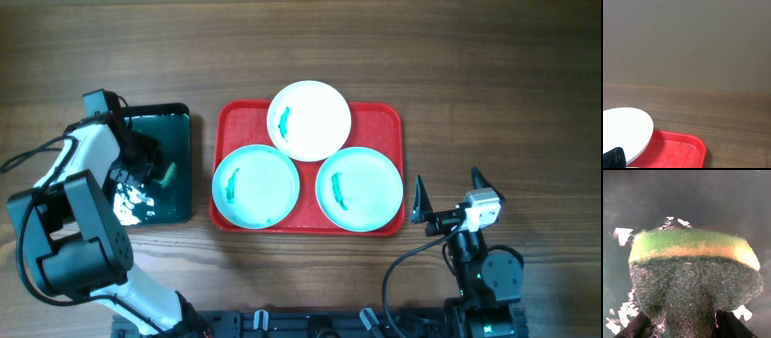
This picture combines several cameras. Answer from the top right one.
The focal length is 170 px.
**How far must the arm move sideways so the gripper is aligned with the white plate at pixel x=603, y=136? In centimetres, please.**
22.8 cm left

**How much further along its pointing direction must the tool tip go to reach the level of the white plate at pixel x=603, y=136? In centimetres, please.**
22.5 cm

